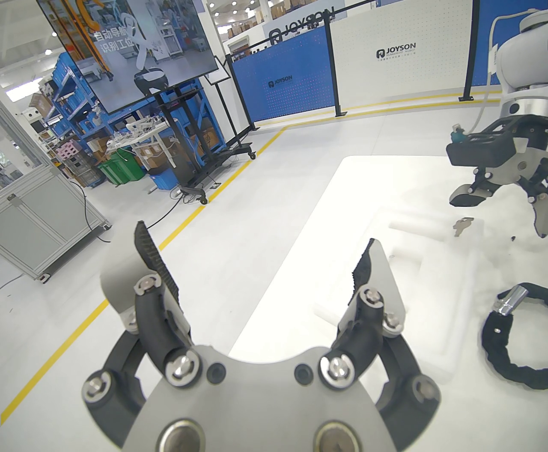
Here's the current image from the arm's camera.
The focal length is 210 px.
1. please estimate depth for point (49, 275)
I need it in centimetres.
201.6 cm or so.
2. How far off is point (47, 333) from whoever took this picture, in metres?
Looks like 1.402 m.
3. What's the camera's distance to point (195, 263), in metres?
That's 1.487 m.
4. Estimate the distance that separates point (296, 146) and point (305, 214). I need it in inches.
roughly 55.1 in
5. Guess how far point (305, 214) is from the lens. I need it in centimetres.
About 150.2 cm from the camera.
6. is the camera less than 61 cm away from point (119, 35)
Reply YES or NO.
NO
